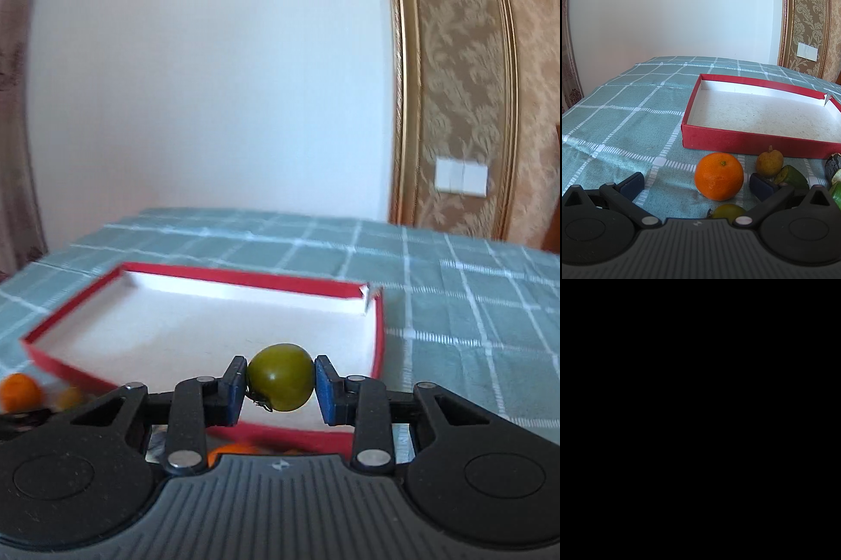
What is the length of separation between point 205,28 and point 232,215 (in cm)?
60.4

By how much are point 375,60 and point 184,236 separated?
0.718m

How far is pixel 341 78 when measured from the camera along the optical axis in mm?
764

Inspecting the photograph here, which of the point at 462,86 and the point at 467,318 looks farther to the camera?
the point at 462,86

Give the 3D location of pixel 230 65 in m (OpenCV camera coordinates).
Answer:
(-0.142, -0.610, 0.762)

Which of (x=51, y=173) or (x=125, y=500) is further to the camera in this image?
(x=51, y=173)

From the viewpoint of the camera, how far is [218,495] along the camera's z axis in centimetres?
4.5

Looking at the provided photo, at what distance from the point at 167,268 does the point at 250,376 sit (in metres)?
0.294

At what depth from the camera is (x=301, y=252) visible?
1.665 ft

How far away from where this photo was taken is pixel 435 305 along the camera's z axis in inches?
14.23

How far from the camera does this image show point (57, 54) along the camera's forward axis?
2.331 ft

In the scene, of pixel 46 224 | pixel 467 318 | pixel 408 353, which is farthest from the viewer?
pixel 46 224

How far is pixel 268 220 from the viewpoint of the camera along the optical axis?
662 millimetres

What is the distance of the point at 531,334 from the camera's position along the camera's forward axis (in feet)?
0.964

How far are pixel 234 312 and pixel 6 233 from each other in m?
1.039

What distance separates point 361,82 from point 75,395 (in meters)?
0.938

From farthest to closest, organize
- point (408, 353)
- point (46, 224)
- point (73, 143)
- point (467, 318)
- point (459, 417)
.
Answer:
point (46, 224) > point (73, 143) > point (467, 318) > point (408, 353) > point (459, 417)

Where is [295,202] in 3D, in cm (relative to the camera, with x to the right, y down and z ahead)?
(4.4, -22.7, 92.6)

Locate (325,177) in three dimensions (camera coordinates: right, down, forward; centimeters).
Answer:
(13.0, -29.5, 88.9)

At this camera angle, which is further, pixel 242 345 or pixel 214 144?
pixel 214 144

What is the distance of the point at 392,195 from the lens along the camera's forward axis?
809 mm

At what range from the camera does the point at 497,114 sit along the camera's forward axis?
684 mm

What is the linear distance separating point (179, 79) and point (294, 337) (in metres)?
0.857
